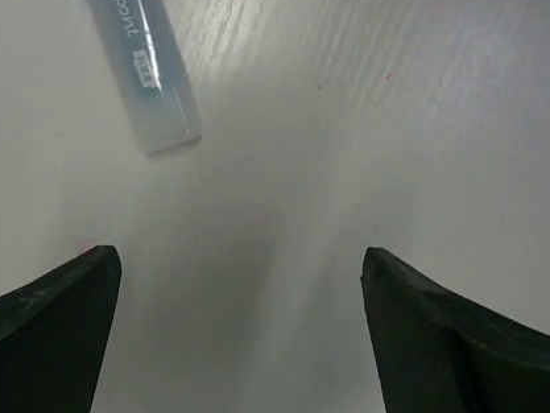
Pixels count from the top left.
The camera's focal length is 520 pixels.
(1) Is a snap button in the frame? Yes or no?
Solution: no
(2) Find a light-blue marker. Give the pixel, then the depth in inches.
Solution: column 133, row 28, 7.0 inches
